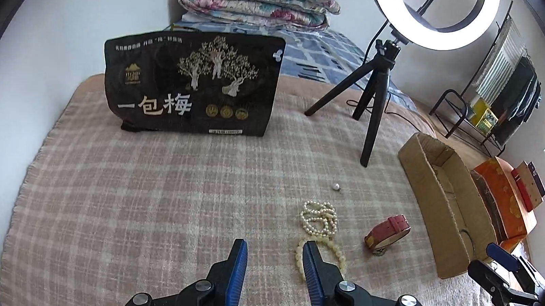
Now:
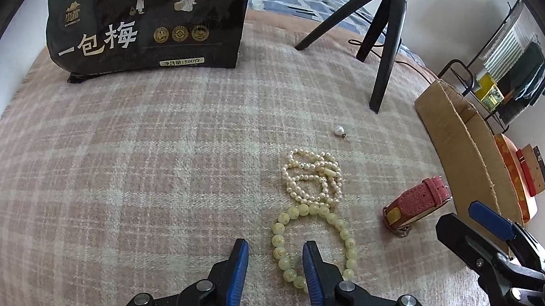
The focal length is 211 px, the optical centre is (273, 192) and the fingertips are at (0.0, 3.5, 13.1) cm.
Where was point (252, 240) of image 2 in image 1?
[284, 256]
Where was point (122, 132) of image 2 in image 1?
[190, 185]
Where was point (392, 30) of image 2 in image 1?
[378, 98]
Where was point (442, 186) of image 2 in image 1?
[401, 220]
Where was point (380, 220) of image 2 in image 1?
[363, 244]
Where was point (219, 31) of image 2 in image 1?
[255, 111]
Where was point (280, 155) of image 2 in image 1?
[298, 205]
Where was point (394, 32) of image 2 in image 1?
[380, 100]
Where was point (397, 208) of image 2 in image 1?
[372, 236]
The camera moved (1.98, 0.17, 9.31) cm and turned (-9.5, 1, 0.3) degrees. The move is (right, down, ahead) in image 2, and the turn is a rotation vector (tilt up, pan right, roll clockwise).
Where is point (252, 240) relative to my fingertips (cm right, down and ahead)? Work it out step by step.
In image 1: (284, 256)
Lens distortion: small
With the camera's turn undone = (284, 256) rotated by (9.5, -1, -0.3) degrees = (280, 219)
Disparity in x = 280 - 252 = 28 px
Pixels from centre = 280 - 273 = 7 px
Depth = (focal length · move right - pixels from centre · move ahead) / disparity = (211 · 1.98 - 7 · 9.31) / 28 = (417.78 - 65.17) / 28 = 352.61 / 28 = 12.6 cm
Right of the camera = (x - centre x) · depth / focal length = (252 - 273) · 12.6 / 211 = -1.3 cm
Down from the camera = (y - centre y) · depth / focal length = (240 - 192) · 12.6 / 211 = 2.9 cm
From the fingertips = (right, down, depth) - fingertips = (-1.3, 2.9, 12.6) - (0.0, 3.5, 13.1) = (-1.3, -0.6, -0.5) cm
Would closing now pinch that exact spot? yes
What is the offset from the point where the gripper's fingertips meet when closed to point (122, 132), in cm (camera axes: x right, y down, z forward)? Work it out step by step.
In image 1: (190, 185)
Lens distortion: too large to triangulate
Depth by eye ≈ 13.1 cm
Right of the camera ≈ -12.0 cm
Down from the camera ≈ -4.7 cm
From the fingertips = (right, down, depth) - fingertips = (-12.0, -4.7, 13.1) - (0.0, 3.5, 13.1) = (-12.0, -8.2, 0.0) cm
Would closing now pinch that exact spot? no
